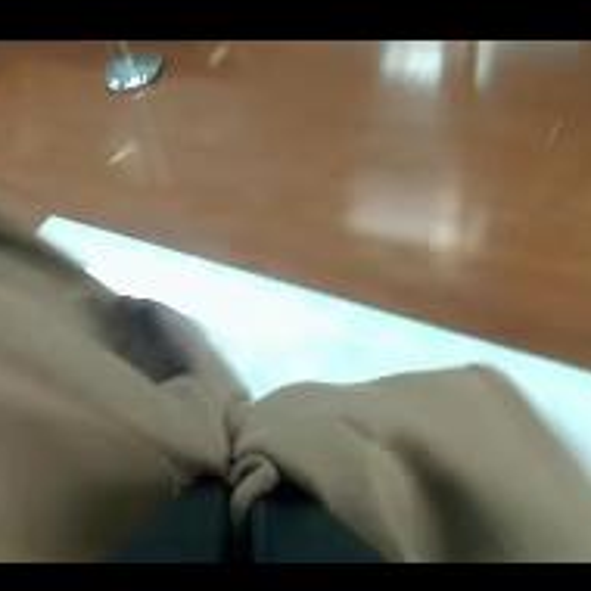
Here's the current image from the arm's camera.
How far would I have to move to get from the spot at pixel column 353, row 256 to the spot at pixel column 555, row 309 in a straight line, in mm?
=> Roughly 230 millimetres
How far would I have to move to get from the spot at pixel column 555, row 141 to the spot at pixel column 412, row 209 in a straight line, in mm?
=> Roughly 208 millimetres
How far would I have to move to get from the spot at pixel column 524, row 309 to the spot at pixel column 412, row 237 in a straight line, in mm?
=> Roughly 163 millimetres
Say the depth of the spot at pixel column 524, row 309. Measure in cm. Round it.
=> Roughly 77 centimetres
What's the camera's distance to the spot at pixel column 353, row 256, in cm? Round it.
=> Roughly 86 centimetres
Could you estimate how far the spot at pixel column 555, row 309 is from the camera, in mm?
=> Roughly 768 millimetres
